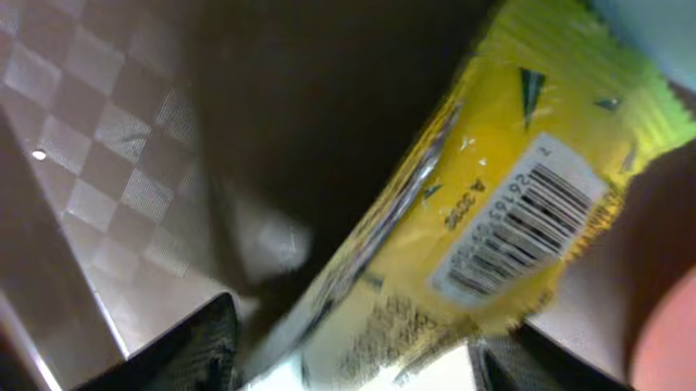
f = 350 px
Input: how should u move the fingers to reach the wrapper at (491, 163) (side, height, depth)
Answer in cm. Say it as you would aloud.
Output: right: three centimetres; up: five centimetres; back: one centimetre
